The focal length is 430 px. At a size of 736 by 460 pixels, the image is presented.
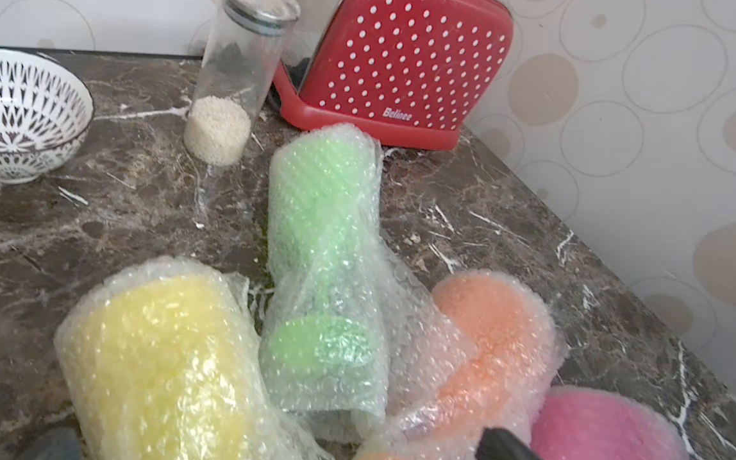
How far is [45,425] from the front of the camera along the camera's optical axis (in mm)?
213

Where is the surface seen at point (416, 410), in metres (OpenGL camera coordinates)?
(0.025, -0.097, -0.265)

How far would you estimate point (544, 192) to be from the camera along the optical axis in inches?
31.09

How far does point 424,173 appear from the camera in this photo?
59.9 centimetres

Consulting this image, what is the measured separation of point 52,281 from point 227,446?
0.574 ft

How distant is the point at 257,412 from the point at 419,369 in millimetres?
112

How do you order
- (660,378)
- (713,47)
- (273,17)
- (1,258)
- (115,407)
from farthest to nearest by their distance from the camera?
(713,47), (660,378), (273,17), (1,258), (115,407)

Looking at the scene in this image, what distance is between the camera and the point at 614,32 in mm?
687

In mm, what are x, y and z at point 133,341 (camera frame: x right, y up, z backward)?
(-109, -49, -184)

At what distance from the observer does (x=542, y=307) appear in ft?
1.215

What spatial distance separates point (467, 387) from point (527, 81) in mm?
607

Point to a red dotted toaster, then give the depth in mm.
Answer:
[399, 57], 486 mm

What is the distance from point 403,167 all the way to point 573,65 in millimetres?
338

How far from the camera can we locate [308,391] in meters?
0.253

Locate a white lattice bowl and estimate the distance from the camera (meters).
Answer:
(1, 115), 0.287 meters

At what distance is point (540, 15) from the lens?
742 millimetres

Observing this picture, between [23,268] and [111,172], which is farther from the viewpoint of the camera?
[111,172]

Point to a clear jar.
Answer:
[238,70]

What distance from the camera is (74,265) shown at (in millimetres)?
272

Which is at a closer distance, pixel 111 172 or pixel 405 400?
pixel 405 400
